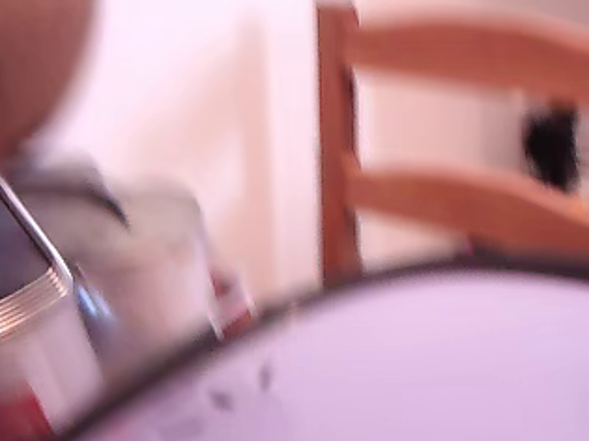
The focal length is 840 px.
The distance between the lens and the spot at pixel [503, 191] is 57.9 cm.
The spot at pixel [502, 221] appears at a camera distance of 58.8 cm.
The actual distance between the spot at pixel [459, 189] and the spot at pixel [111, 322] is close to 26.6 cm.
